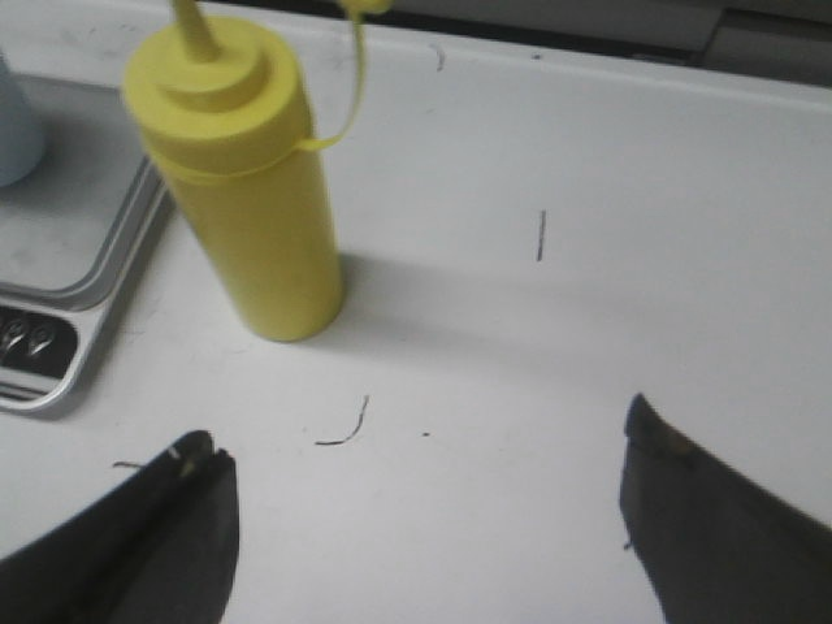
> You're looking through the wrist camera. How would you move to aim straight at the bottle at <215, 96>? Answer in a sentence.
For the TCP to aim directly at the bottle at <215, 96>, the required in-plane correction is 2.7 inches left and 2.3 inches up.
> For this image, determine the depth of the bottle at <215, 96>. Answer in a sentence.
Seen from the camera, the bottle at <215, 96> lies at a depth of 8.2 inches.
